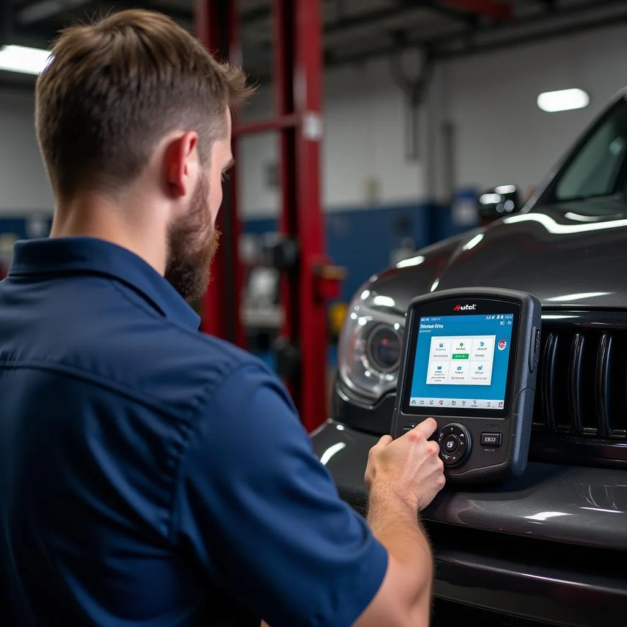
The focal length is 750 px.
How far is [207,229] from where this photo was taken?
108 cm

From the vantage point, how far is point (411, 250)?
10898mm

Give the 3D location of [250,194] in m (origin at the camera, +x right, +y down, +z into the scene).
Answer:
(-1.21, -2.28, 14.36)

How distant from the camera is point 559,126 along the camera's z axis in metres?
10.1

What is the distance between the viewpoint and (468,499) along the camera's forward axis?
4.31ft

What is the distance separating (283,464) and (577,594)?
632mm

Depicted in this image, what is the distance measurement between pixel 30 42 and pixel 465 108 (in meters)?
6.14

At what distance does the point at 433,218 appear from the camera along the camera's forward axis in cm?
1145

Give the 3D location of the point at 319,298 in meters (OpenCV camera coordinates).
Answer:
(0.03, -0.08, 4.11)

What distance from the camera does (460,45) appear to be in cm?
1111

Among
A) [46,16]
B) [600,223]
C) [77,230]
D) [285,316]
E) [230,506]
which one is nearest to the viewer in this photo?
[230,506]

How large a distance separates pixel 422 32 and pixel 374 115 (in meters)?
1.56

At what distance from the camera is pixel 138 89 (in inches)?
38.1

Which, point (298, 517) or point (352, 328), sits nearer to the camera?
point (298, 517)

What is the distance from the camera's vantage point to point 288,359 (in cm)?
410

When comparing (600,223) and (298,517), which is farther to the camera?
(600,223)

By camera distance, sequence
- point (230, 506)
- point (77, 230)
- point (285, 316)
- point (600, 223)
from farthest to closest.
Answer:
1. point (285, 316)
2. point (600, 223)
3. point (77, 230)
4. point (230, 506)

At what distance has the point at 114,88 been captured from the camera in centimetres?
96

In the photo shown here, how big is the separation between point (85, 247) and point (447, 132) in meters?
11.1

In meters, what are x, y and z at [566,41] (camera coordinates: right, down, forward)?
(3.37, -3.62, 9.97)

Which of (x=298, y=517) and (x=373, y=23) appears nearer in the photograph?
(x=298, y=517)

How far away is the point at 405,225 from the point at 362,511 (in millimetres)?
10112

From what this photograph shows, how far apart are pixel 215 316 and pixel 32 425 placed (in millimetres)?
3699
